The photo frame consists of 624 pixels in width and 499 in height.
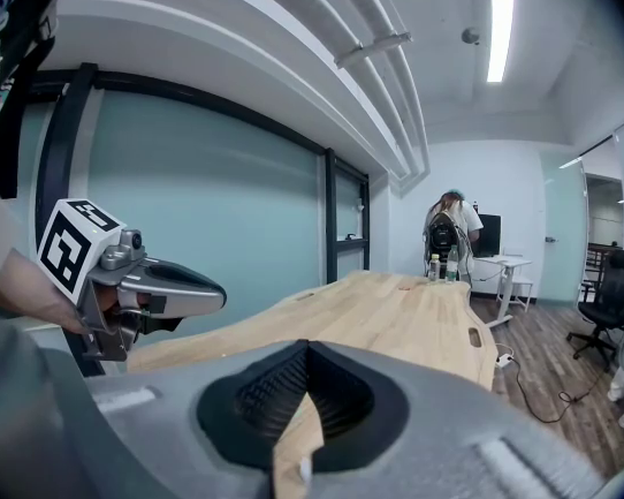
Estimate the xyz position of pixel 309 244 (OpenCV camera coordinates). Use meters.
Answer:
(-0.023, -0.039, 1.437)

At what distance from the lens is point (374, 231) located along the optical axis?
2176mm

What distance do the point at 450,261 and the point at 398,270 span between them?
7.139 feet

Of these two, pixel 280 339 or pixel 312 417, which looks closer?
pixel 312 417

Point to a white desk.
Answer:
(503,269)

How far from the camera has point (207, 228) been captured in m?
0.801

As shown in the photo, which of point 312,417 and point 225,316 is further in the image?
point 225,316

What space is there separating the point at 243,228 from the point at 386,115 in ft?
4.710

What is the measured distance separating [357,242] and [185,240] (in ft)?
5.698

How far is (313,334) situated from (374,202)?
2.025 meters

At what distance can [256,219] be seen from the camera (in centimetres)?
102.8

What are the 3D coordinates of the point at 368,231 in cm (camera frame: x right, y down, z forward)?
(74.2, -24.2, 221.4)

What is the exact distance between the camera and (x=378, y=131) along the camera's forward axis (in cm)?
148.8

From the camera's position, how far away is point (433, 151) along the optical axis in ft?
7.782

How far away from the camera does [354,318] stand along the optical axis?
0.579 metres

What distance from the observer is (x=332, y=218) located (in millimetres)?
1486

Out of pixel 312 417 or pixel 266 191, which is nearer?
pixel 312 417

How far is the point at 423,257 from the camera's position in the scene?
8.674ft
